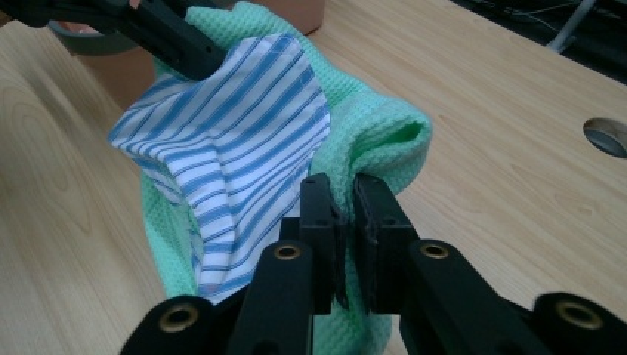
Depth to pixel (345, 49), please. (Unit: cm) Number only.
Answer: 36.0
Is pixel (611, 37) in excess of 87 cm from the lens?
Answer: yes
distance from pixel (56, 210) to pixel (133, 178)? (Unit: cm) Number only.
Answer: 5.9
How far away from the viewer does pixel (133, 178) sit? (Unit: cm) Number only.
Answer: 26.2
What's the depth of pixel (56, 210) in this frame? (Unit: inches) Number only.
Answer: 9.7
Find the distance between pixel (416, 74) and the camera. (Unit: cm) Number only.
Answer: 34.0
